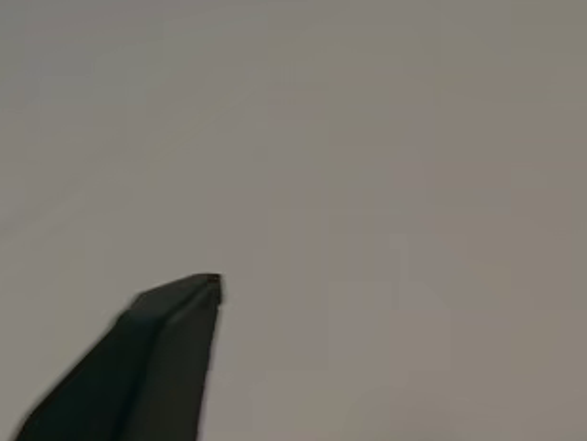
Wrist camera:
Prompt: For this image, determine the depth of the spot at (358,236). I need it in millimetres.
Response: 289

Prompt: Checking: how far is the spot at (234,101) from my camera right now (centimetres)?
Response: 42

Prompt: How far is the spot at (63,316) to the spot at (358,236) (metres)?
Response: 0.14

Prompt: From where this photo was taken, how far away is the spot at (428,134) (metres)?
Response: 0.31

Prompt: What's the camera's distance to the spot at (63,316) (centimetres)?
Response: 35

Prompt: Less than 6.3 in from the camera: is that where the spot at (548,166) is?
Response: no

